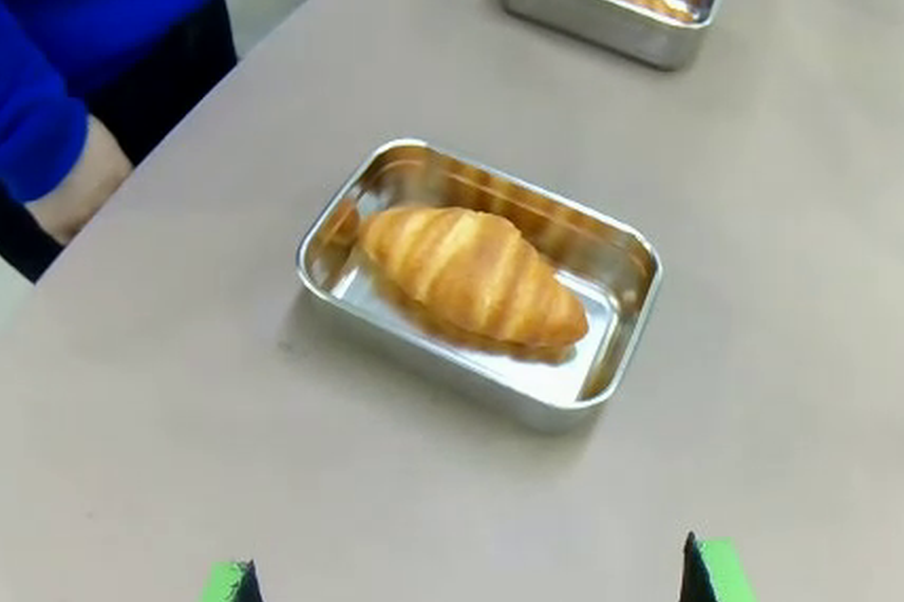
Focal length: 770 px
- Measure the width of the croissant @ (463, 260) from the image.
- 6.8 cm.
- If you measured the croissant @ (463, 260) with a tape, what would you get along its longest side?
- 13.5 cm.
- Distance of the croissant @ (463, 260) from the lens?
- 42.8 cm.
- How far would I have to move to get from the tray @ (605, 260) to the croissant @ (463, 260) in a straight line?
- 8.8 cm.
